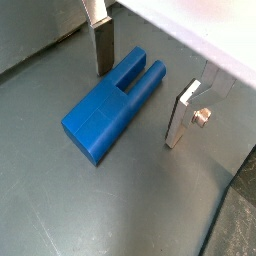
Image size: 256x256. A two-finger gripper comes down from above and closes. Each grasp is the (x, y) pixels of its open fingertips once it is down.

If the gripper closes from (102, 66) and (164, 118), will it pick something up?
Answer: Yes

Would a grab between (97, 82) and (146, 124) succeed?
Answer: Yes

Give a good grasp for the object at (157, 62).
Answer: [[90, 75], [153, 139]]

